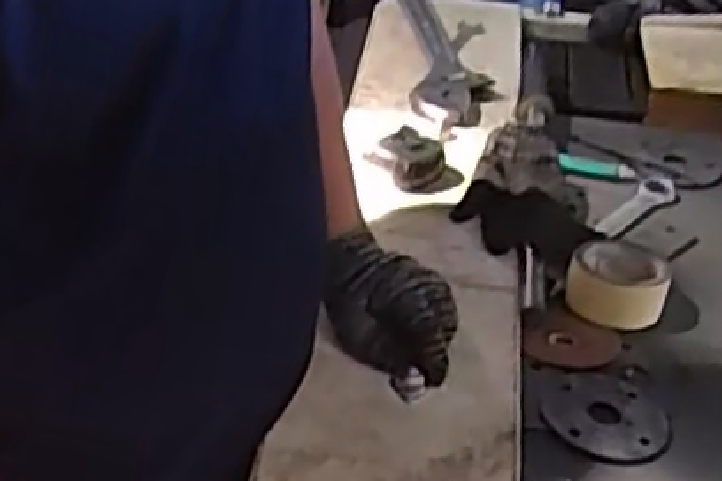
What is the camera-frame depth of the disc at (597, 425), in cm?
97.5
